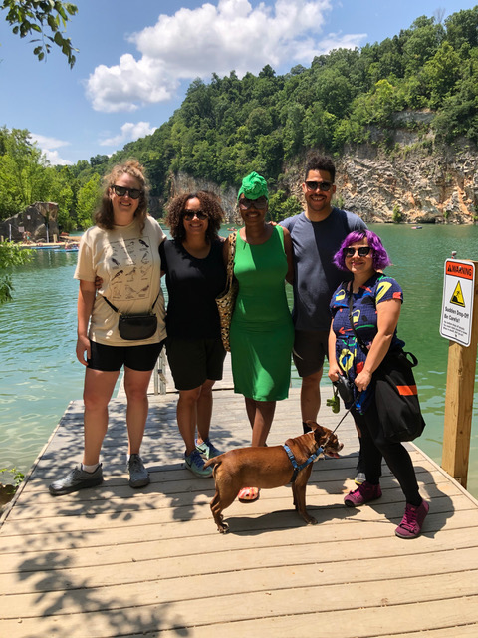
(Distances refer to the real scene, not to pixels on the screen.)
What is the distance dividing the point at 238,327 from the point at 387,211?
72.2 metres

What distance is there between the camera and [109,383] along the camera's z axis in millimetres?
3145

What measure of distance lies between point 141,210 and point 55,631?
232 centimetres

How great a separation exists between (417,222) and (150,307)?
68.9m

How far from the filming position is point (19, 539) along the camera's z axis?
271cm

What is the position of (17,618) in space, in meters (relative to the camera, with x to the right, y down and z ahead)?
(-0.98, 1.32, 2.10)

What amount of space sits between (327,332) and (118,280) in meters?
1.43

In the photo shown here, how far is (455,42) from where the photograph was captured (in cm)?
7825

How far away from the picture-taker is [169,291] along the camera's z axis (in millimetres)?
3186

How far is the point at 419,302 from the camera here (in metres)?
16.7

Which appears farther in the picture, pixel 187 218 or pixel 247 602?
pixel 187 218

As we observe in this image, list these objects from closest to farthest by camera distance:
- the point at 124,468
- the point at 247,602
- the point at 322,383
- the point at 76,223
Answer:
the point at 247,602, the point at 124,468, the point at 322,383, the point at 76,223

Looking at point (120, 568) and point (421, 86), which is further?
point (421, 86)

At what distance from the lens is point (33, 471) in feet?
11.7

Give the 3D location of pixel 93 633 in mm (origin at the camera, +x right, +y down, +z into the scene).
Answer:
(-616, 1327, 2012)

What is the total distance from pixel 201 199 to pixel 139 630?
2.41m

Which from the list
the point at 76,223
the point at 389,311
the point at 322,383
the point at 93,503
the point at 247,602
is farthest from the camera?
the point at 76,223

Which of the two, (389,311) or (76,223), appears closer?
(389,311)

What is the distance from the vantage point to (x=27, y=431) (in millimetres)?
6730

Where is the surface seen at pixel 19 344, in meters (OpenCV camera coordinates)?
(-5.57, 0.64, 12.09)

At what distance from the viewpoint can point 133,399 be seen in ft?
10.7

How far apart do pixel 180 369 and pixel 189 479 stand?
0.83m

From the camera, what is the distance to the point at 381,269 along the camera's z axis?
2.75 m
